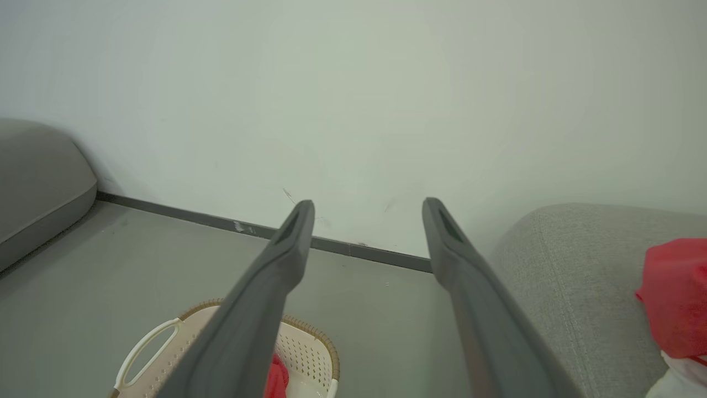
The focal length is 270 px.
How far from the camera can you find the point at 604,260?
0.255m

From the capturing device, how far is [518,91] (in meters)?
0.396

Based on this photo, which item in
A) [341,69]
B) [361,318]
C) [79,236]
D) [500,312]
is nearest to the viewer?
[500,312]

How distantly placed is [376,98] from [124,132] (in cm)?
75.8

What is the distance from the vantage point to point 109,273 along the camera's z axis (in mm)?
717

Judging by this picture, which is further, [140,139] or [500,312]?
[140,139]

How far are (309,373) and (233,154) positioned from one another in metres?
0.508

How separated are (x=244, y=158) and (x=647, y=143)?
29.37 inches

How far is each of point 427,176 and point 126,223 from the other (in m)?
0.984

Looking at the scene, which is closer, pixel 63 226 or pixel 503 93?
pixel 503 93

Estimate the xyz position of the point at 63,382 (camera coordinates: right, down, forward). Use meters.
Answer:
(-0.570, 0.364, 0.489)

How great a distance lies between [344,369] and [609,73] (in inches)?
24.60

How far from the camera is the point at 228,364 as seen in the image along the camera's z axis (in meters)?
0.055

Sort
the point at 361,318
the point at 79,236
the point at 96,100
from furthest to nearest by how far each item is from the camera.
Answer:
the point at 79,236 > the point at 96,100 > the point at 361,318

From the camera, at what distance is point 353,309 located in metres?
0.609

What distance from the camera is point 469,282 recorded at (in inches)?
2.76

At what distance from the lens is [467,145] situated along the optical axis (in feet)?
1.534

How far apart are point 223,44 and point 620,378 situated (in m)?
0.689

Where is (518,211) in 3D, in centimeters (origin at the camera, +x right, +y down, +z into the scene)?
(30.8, 2.8, 50.6)

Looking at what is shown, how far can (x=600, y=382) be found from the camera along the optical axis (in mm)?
185

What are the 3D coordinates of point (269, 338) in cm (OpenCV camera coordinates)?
(-2.2, 3.7, 7.1)

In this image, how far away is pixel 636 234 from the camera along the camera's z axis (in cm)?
27.1
